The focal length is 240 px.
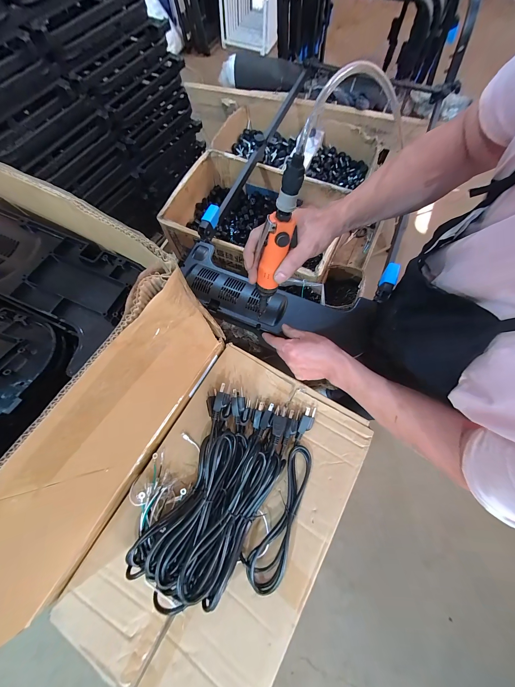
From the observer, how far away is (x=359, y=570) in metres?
1.19

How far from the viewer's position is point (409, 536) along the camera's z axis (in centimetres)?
133.1

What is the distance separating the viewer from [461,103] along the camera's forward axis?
0.81 meters

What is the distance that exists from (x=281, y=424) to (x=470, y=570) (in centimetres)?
162.5

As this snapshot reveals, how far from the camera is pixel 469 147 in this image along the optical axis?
1.122 feet

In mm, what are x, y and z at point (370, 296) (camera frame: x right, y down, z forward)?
(708, -296, 1477)

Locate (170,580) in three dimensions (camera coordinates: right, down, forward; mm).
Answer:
(-133, 361, 359)

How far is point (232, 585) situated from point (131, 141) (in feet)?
5.78

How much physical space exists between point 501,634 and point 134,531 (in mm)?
1722

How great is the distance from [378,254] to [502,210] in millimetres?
1386

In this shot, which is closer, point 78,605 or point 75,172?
point 78,605

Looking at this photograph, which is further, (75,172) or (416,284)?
(75,172)

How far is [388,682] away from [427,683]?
183 millimetres

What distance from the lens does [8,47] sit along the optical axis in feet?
2.66

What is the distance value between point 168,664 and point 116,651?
82mm

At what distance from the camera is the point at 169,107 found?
1353mm

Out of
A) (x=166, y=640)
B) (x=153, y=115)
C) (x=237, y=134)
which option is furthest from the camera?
(x=153, y=115)

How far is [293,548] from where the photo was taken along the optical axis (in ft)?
1.33

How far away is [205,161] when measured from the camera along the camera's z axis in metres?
0.80

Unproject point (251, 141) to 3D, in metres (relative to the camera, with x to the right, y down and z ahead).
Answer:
(-0.027, -0.850, 0.991)

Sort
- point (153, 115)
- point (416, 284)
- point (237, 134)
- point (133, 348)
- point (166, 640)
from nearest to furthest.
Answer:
point (133, 348) → point (166, 640) → point (416, 284) → point (237, 134) → point (153, 115)

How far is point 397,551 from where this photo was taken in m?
1.27
